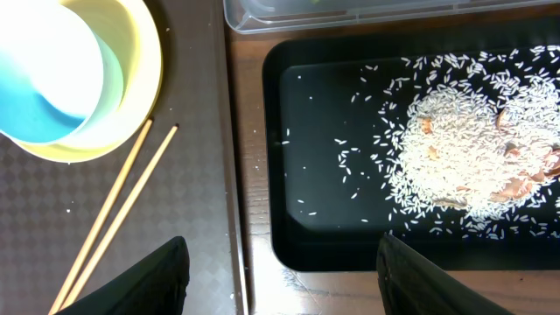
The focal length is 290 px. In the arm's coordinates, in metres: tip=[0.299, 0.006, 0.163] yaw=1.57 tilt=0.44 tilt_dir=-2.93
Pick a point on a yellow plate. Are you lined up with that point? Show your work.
Yellow plate: at (119, 20)
Where the gripper would land: (296, 194)
Error right in the picture ≈ -0.172 m
Error up in the picture ≈ 0.166 m
Picture right, in the arm's axes = (cos(yaw), sin(yaw)) = (cos(1.57), sin(1.57)) = (0.001, 1.000)
Picture up, in the arm's axes = (-sin(yaw), cos(yaw)) = (-1.000, 0.001)
Move = error right × picture right + error up × picture up = -0.172 × (0.001, 1.000) + 0.166 × (-1.000, 0.001) = (-0.166, -0.172) m
Goal = tip + move = (0.299, 0.006) + (-0.166, -0.172) = (0.133, -0.166) m
Length of the move = √((-0.166)² + (-0.172)²) = 0.239 m
Lined up (within 0.02 m)? 0.239 ≥ 0.02, so no
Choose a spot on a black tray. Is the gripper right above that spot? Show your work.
Black tray: at (325, 241)
Where the gripper would land: (296, 194)
Error right in the picture ≈ 0.028 m
Error up in the picture ≈ -0.044 m
Picture right, in the arm's axes = (cos(yaw), sin(yaw)) = (cos(1.57), sin(1.57)) = (0.001, 1.000)
Picture up, in the arm's axes = (-sin(yaw), cos(yaw)) = (-1.000, 0.001)
Move = error right × picture right + error up × picture up = 0.028 × (0.001, 1.000) + (-0.044) × (-1.000, 0.001) = (0.044, 0.028) m
Goal = tip + move = (0.299, 0.006) + (0.044, 0.028) = (0.343, 0.034) m
Length of the move = √(0.044² + 0.028²) = 0.052 m
Lined up (within 0.02 m)? 0.052 ≥ 0.02, so no
